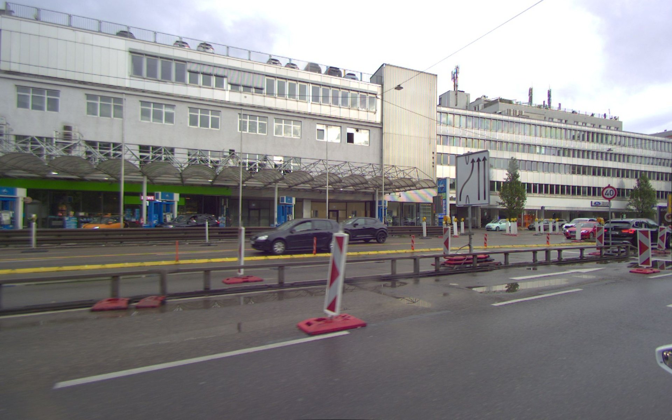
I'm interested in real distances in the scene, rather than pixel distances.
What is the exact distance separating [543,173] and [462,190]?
55.9 m

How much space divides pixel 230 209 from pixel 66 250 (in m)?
25.4

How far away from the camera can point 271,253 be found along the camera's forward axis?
13084mm

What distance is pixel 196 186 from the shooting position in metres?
32.7

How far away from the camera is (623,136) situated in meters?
69.7

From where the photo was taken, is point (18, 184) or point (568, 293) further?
point (18, 184)

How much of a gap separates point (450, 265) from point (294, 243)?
6500 mm

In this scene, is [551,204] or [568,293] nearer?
[568,293]

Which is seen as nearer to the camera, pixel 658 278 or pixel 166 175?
pixel 658 278

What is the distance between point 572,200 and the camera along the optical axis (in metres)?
59.6

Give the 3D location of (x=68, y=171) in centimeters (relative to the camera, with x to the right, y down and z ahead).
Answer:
(-1974, -286, 2517)

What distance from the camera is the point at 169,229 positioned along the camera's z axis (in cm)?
2037

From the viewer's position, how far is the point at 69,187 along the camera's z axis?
1144 inches

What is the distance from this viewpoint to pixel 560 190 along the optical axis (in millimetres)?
64603

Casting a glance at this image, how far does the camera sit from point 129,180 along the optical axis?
3057 cm

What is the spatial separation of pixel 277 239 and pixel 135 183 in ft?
75.5

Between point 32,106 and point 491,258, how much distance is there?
4013 cm

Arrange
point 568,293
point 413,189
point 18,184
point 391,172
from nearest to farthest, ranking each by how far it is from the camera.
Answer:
1. point 568,293
2. point 18,184
3. point 391,172
4. point 413,189

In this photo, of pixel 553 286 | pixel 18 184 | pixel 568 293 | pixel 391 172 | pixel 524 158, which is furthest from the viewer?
pixel 524 158

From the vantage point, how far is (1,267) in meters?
9.31

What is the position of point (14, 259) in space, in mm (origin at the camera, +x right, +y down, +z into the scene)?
(-10730, 1499, 11410)

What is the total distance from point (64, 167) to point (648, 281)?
3135cm

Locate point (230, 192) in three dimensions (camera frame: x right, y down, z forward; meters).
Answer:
(-10.67, -1.90, 33.99)
